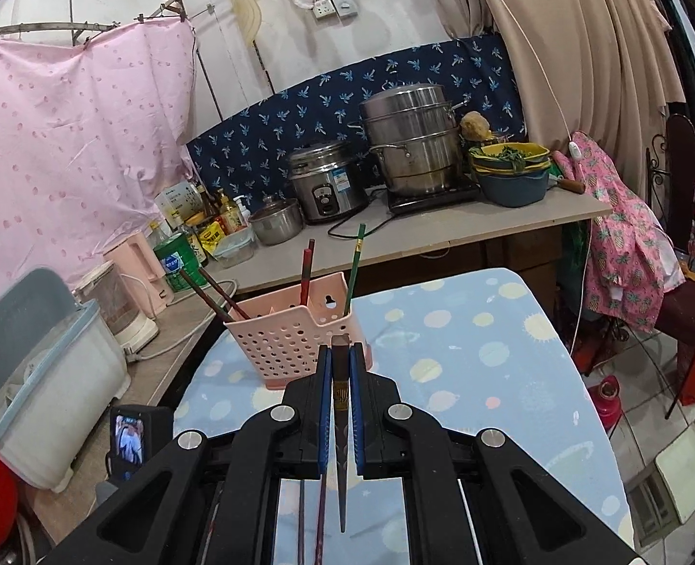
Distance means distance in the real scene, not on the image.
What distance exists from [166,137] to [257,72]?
1.605ft

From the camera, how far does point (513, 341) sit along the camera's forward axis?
1.271 feet

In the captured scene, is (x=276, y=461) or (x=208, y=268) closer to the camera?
(x=276, y=461)

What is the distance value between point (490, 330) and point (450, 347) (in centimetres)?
7.0

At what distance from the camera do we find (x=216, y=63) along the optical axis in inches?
39.88

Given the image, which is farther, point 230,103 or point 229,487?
point 230,103

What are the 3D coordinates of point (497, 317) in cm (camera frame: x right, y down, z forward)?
(24.4, 5.7, 44.2)

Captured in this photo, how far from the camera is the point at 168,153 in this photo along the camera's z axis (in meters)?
1.017

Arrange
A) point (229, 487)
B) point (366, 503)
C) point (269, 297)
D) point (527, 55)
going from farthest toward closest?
1. point (527, 55)
2. point (269, 297)
3. point (366, 503)
4. point (229, 487)

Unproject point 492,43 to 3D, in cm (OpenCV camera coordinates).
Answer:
(56.2, -91.3, 77.1)

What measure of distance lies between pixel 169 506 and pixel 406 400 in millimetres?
371

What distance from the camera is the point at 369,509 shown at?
256mm

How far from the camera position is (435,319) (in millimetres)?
492

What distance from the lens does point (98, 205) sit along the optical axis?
681 millimetres

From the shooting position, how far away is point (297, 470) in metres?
0.062

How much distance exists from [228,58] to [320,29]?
43.7 centimetres

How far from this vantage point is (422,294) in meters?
0.568
